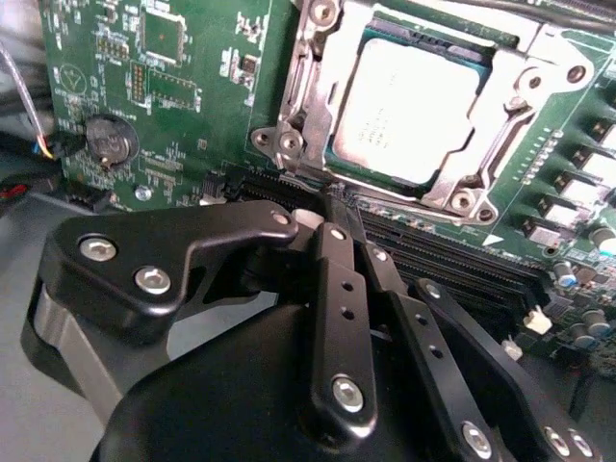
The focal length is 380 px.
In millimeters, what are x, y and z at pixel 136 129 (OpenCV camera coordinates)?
(-75, -43, 165)

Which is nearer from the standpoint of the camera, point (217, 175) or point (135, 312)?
point (135, 312)

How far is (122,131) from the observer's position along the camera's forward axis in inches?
6.36

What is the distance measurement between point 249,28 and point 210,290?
9.2 centimetres

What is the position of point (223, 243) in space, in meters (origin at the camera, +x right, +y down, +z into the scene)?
(-0.020, 0.004, 0.093)

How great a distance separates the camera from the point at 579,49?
0.379 feet

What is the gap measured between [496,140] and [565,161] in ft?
0.093

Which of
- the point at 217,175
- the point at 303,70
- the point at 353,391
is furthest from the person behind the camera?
the point at 217,175

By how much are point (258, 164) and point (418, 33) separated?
7.8 centimetres

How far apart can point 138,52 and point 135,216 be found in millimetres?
94

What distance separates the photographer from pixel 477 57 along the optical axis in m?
0.120

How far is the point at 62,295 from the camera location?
0.227 feet

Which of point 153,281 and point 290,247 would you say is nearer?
point 153,281

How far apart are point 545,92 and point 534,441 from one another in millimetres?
101

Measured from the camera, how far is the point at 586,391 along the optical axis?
161 mm

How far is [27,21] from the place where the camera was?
164mm

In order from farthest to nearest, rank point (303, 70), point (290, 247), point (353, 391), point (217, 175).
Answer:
point (217, 175) → point (303, 70) → point (290, 247) → point (353, 391)

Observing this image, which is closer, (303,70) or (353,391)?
(353,391)

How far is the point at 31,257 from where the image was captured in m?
0.161

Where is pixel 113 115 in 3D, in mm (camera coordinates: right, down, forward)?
(-84, -49, 164)

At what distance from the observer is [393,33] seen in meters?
0.120

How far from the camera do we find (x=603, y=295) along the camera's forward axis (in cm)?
16.0
